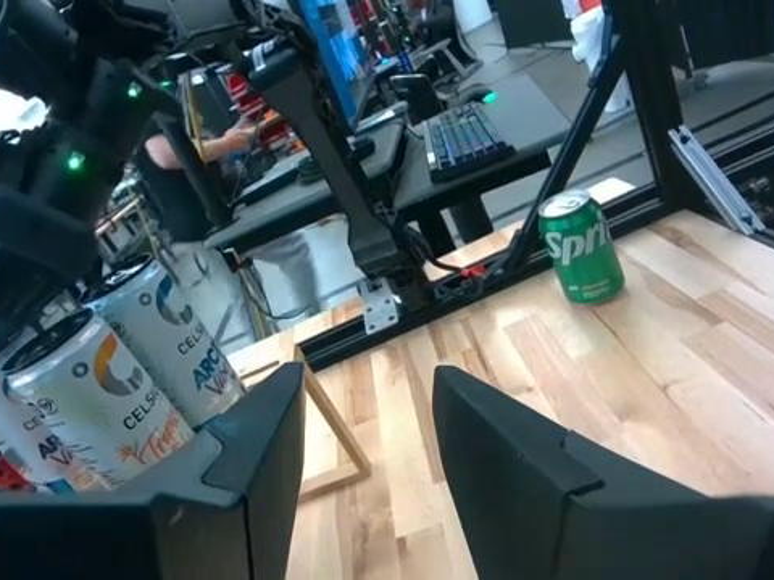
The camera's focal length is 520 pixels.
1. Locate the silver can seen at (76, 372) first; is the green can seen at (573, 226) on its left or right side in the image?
right
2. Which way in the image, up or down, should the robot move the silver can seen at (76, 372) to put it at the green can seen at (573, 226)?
up
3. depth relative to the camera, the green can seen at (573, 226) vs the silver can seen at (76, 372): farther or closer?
farther
